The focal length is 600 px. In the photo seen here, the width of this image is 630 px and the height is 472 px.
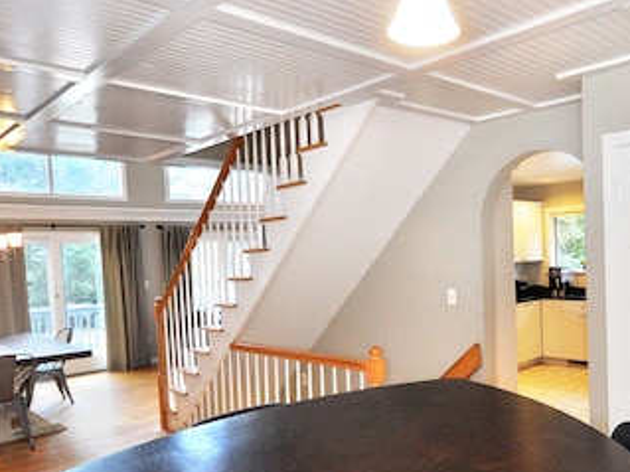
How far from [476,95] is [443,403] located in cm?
199

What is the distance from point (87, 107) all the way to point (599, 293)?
2.95 metres

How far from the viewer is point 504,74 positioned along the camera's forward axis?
290 cm

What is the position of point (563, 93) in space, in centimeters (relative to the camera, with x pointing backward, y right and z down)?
(-321, 137, -78)

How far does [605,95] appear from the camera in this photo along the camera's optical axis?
2.78m

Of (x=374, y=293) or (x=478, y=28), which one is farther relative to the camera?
(x=374, y=293)

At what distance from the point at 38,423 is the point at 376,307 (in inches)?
142

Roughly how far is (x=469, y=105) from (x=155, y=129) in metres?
2.08

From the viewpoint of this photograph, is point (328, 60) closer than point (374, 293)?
Yes

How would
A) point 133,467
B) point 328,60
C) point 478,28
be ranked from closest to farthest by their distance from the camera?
point 133,467, point 478,28, point 328,60

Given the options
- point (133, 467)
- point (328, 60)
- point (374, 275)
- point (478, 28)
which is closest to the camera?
point (133, 467)

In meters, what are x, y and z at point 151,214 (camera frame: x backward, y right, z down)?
(-9.41, -2.30, -0.26)

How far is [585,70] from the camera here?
9.06 ft

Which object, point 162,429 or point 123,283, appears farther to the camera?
point 123,283

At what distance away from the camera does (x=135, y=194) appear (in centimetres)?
930

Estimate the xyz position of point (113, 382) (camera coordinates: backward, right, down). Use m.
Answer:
(-8.32, -2.58, 1.96)

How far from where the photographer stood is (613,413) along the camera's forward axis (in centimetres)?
267

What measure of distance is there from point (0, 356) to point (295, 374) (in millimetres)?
2439

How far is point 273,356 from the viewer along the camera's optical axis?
14.3 feet

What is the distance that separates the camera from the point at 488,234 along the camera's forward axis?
3.97 metres

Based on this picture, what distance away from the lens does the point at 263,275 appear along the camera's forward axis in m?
4.38

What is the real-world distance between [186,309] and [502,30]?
3.78m

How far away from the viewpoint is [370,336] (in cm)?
490
